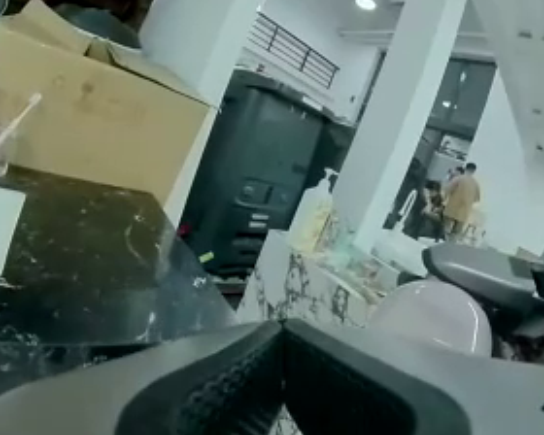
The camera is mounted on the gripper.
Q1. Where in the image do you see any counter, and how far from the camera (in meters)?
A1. <76, 255>, 0.379 metres

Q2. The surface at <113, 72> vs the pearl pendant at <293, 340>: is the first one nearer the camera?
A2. I don't see any pearl pendant in this image.

